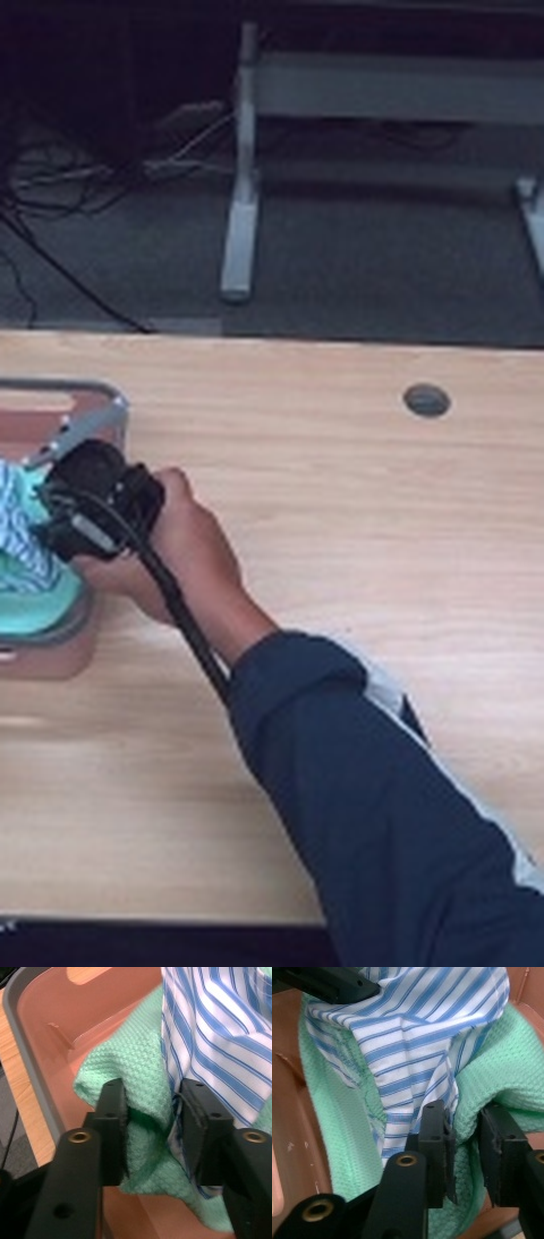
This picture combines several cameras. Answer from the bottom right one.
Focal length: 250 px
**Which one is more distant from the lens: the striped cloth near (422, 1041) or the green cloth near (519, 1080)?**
the striped cloth

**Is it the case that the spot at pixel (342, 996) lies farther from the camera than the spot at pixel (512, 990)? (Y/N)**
N

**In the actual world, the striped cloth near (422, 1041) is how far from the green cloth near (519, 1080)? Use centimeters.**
4.8 cm

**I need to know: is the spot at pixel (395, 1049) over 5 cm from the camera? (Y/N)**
Y

